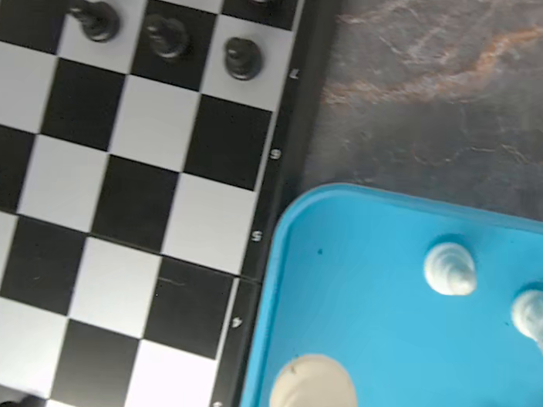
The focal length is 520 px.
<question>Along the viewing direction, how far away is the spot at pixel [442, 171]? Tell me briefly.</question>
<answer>21.6 cm from the camera.</answer>
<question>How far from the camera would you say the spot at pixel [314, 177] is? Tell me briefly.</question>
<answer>About 22.3 cm.</answer>
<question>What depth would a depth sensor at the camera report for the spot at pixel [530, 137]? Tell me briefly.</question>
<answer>Looks like 21.0 cm.</answer>
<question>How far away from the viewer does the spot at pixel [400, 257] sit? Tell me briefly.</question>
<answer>Close to 21.6 cm.</answer>
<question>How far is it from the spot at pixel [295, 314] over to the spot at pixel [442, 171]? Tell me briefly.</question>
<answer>Approximately 8.4 cm.</answer>
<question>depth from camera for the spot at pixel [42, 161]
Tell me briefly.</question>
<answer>Depth: 22.2 cm.</answer>
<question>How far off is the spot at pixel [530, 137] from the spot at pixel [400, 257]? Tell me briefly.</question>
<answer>Best guess: 7.3 cm.</answer>
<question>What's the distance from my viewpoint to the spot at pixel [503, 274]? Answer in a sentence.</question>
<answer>I'd estimate 21.1 cm.</answer>
